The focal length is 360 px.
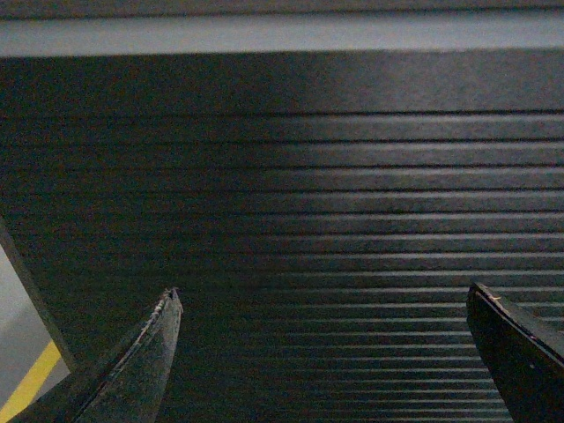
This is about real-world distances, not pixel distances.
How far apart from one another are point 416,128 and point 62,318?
397 millimetres

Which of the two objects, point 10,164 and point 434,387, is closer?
point 10,164

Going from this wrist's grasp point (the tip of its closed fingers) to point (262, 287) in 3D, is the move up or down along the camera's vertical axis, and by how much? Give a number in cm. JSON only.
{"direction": "down", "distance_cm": 4.6}

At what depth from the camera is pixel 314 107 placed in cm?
26.2

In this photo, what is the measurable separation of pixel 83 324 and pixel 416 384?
0.385m

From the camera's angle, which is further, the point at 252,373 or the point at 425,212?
the point at 252,373

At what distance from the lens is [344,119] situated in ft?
0.882

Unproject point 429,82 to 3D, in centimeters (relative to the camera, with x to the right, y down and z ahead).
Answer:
(10.0, -9.8, 25.4)

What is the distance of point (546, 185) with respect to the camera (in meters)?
0.298

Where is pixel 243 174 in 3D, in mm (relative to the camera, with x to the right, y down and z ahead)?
(-39, -36, 292)

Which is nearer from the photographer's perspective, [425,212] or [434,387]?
[425,212]

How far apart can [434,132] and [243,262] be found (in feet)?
0.653

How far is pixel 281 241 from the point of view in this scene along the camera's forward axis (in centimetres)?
32.4

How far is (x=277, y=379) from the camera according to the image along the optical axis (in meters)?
0.411

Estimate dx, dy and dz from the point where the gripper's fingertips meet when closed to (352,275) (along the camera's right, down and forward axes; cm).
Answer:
(5.2, 3.3, 24.3)

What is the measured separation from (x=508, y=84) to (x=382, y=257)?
17.2 centimetres

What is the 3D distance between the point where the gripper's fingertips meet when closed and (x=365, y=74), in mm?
200

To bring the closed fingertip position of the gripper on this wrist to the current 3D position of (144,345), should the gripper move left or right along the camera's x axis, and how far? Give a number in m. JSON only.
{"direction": "left", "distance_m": 0.041}

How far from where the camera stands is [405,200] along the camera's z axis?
0.305 m

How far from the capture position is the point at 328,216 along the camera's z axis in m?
0.312

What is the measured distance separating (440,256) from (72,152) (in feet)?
1.091

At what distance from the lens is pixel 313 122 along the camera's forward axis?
0.269 meters

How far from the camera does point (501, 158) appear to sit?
28.5cm

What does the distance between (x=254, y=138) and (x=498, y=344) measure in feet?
0.751

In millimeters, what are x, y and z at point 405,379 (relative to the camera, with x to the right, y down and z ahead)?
(136, 192, 415)
